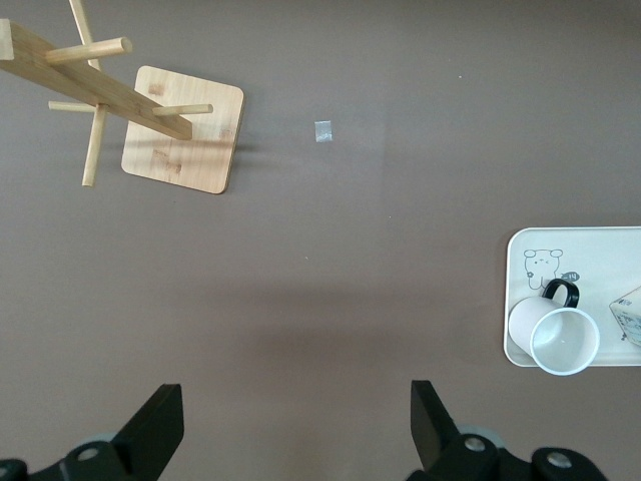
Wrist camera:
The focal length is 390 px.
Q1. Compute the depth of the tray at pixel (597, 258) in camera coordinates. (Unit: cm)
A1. 59.0 cm.

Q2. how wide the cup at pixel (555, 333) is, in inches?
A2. 3.6 in.

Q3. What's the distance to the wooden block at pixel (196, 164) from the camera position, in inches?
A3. 22.9 in.

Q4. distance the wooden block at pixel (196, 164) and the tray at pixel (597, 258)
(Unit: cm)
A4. 62.7 cm.

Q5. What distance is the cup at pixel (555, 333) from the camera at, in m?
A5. 0.581 m.

